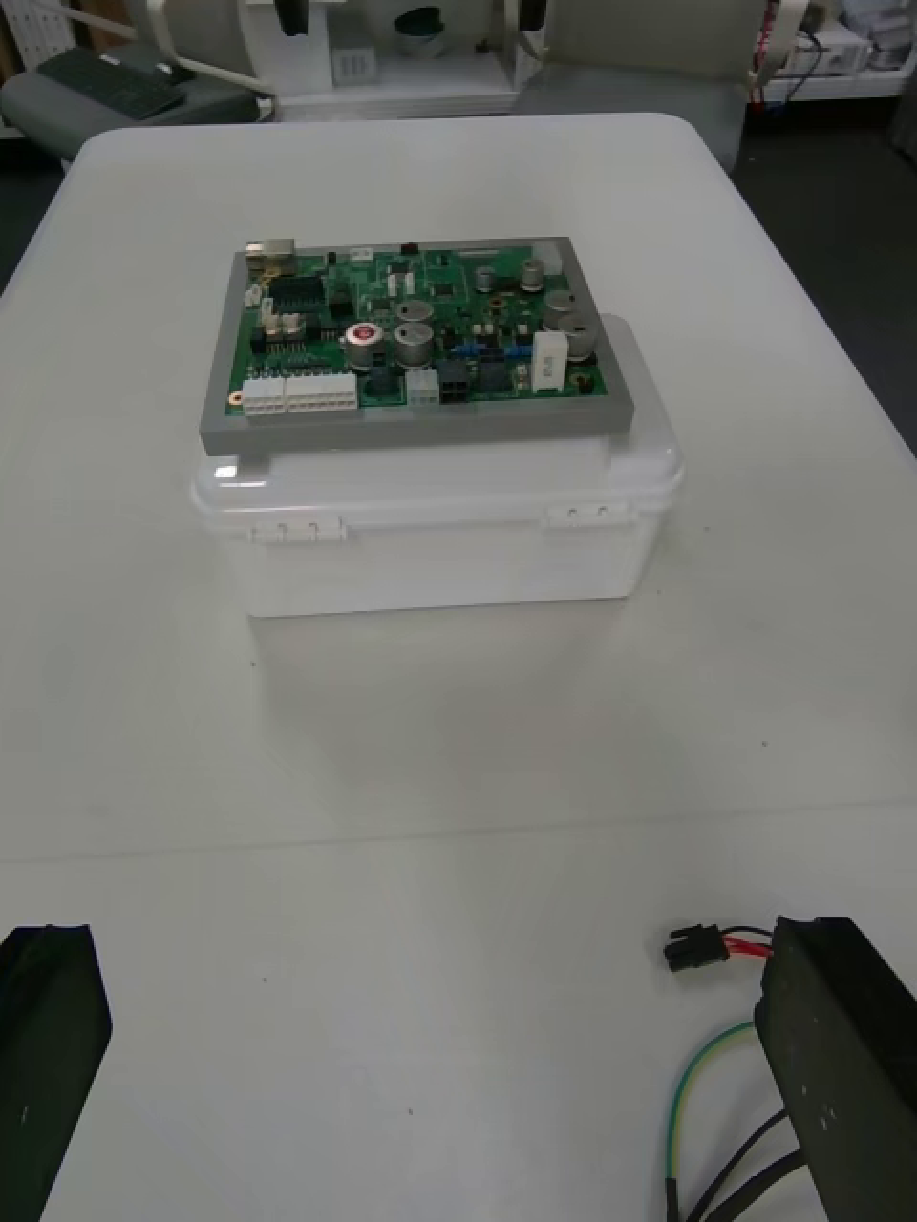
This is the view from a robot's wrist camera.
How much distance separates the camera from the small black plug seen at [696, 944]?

32.3 centimetres from the camera.

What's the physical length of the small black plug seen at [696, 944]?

Roughly 2.6 centimetres.

